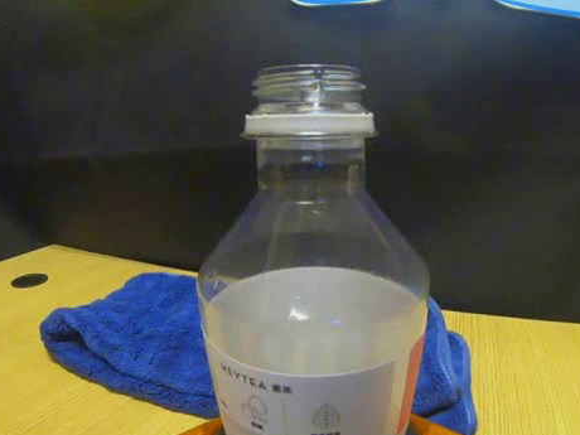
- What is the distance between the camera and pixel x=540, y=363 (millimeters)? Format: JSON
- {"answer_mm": 289}
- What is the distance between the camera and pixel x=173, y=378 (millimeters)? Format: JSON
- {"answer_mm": 259}
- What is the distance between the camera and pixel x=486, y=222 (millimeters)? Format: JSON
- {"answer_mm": 382}
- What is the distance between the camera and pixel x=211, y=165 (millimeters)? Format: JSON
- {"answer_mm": 496}
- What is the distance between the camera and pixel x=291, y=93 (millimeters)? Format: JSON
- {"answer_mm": 87}
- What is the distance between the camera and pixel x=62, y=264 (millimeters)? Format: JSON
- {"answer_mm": 614}
